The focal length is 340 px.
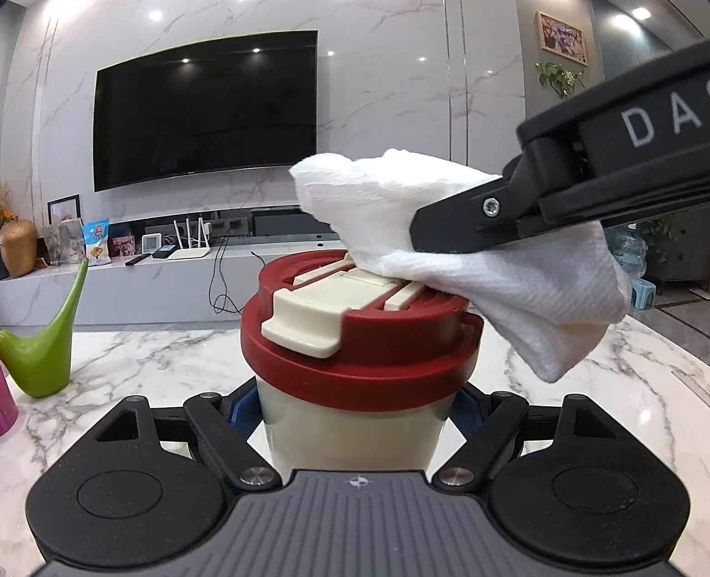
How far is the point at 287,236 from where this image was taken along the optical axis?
1.682 m

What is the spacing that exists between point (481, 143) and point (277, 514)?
1912 millimetres

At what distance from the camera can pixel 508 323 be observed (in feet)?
0.312

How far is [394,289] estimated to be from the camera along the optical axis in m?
0.104

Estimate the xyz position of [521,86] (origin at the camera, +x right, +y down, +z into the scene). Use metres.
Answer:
(0.958, -1.178, 1.535)

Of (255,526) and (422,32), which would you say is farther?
(422,32)

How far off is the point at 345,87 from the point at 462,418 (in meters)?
1.701

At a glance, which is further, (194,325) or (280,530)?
(194,325)

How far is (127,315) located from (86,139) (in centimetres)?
104.1

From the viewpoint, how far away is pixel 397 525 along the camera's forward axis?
4.7cm

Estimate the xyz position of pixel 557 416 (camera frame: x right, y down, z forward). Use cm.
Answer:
(6.2, 3.8, 8.4)

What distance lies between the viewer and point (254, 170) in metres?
1.534

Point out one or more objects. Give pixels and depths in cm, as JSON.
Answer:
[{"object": "cream flip latch", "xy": [311, 325], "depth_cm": 8.5}, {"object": "container", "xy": [356, 429], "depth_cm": 9.1}, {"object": "marble tabletop", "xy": [152, 357], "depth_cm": 41.0}]

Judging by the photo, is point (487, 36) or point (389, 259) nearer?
point (389, 259)

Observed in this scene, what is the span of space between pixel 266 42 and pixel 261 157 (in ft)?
1.941

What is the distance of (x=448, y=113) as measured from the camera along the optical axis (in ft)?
5.107

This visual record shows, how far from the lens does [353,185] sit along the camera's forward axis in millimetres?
113

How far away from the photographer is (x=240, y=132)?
1.385 metres
